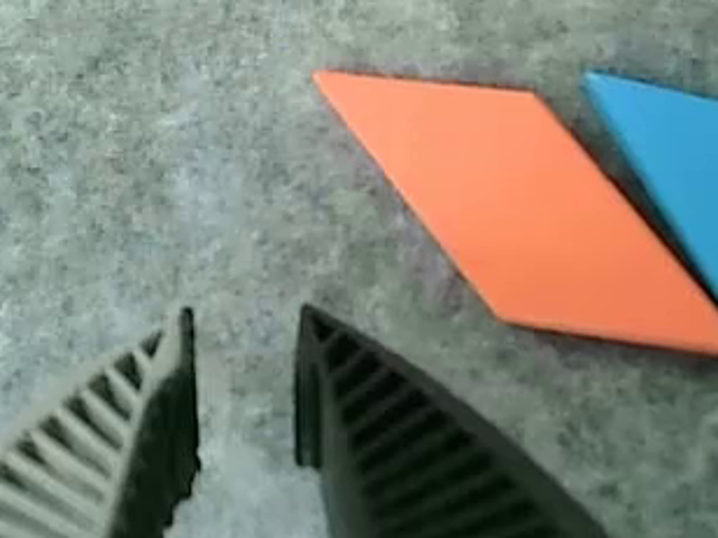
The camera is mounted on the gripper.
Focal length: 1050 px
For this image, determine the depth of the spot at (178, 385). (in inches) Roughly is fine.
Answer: ~5 inches
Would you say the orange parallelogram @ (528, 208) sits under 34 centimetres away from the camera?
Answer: Yes
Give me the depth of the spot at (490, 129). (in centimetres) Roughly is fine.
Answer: ~15 centimetres
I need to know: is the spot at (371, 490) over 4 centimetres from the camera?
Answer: Yes
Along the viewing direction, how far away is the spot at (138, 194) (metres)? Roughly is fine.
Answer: ~0.17 metres
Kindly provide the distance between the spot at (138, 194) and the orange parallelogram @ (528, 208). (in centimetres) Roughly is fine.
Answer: ~6 centimetres
